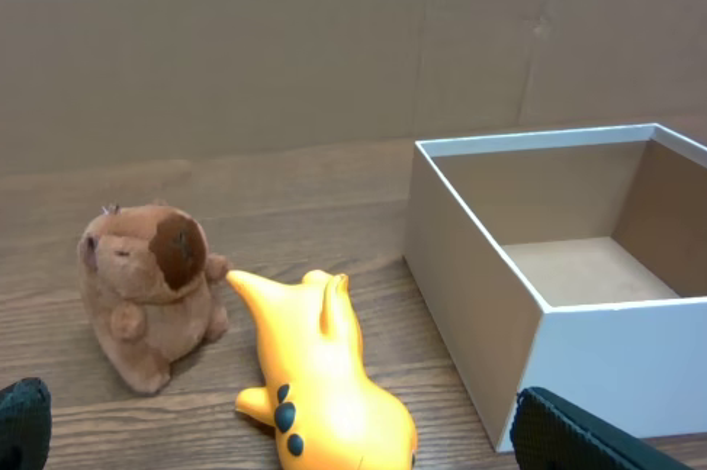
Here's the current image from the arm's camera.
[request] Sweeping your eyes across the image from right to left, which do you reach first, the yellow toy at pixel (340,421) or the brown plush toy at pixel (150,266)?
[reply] the yellow toy
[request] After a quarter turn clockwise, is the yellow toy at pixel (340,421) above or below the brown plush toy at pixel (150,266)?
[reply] below
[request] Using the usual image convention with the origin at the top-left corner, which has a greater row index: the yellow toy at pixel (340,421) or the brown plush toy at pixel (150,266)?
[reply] the yellow toy
